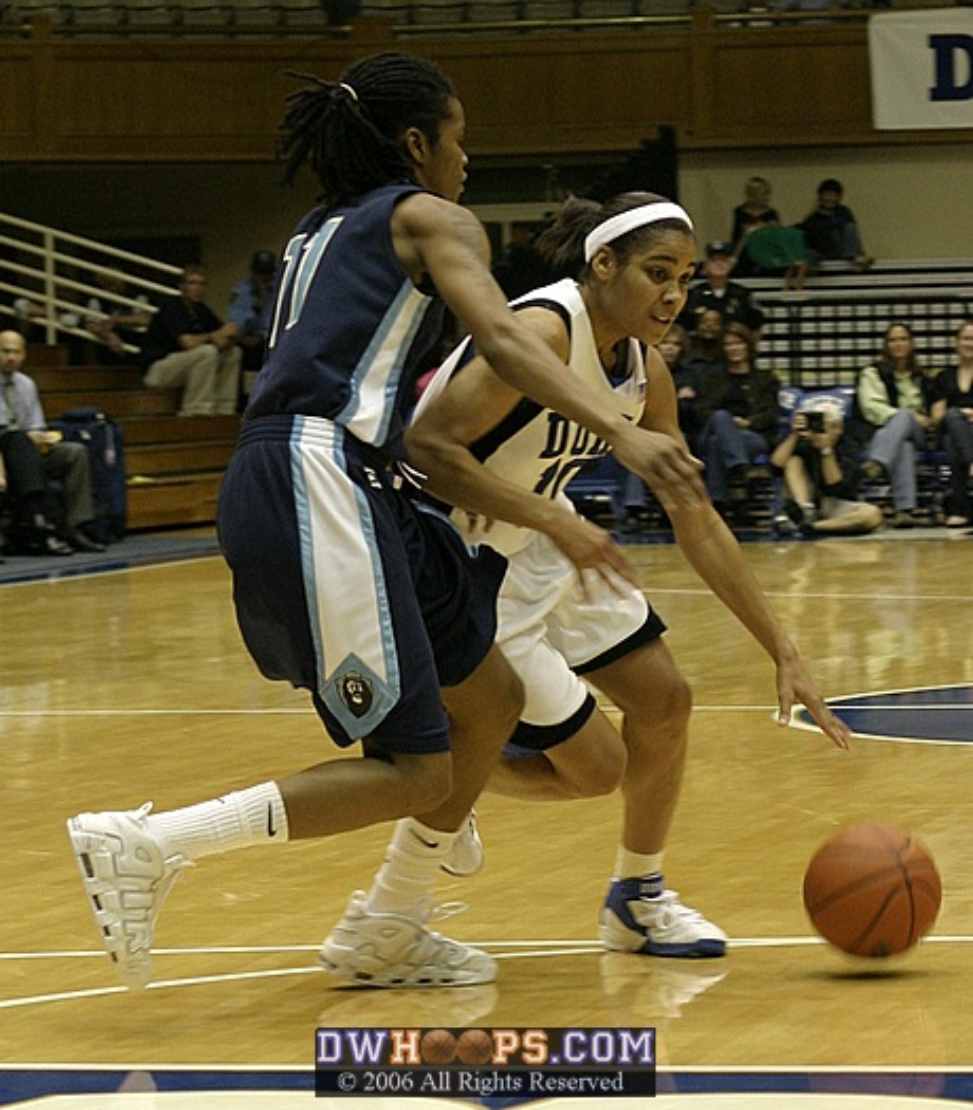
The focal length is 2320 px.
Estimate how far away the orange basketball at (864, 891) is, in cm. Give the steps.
Endpoints: (802, 891), (942, 891)
Real span ~ 27.1 cm
Span in the image = 942 - 802 = 140 px
Depth = focal length * real span / span in the image = 2320 * 27.1 / 140 = 449.1 cm
